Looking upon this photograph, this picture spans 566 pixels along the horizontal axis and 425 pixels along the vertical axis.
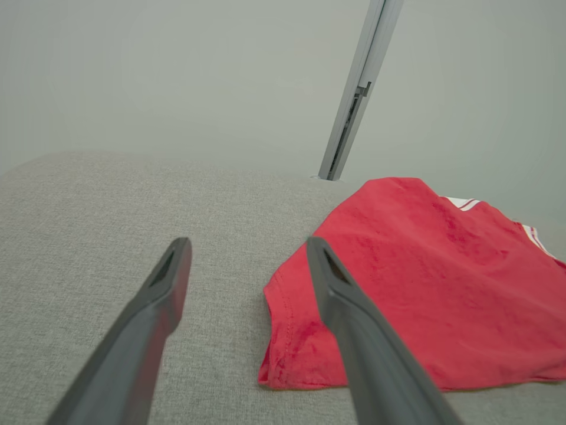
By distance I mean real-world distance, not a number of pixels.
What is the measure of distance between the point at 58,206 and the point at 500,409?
1.401ft

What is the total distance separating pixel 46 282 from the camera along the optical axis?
200 millimetres

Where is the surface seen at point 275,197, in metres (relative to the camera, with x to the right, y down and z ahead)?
(-0.011, -0.020, 0.393)

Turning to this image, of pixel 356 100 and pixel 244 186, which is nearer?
pixel 244 186

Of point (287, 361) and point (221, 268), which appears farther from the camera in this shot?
point (221, 268)

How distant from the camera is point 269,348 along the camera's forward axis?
0.191m

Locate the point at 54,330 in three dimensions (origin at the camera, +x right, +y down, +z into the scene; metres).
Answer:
(-0.151, 0.078, 0.171)

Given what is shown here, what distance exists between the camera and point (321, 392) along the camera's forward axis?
0.180 m

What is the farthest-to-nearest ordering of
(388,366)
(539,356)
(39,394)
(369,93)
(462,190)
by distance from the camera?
(462,190), (369,93), (539,356), (39,394), (388,366)

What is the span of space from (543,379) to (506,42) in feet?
2.672

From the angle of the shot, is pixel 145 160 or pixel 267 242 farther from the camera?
pixel 145 160

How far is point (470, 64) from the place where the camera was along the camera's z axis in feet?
2.472

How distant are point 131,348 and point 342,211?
0.959 ft

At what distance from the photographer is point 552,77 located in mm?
785

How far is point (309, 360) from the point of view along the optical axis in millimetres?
185

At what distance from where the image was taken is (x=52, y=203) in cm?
29.0

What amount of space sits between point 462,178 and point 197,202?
0.870 meters

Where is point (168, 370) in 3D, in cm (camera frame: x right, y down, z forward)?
(-7.1, 9.9, 16.8)

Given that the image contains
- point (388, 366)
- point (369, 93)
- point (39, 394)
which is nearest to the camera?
point (388, 366)

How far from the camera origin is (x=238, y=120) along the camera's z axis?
2.510 feet

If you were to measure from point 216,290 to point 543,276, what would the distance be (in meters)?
0.367

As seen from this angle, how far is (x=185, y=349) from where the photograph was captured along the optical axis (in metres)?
0.181

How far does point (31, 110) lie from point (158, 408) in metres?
0.902
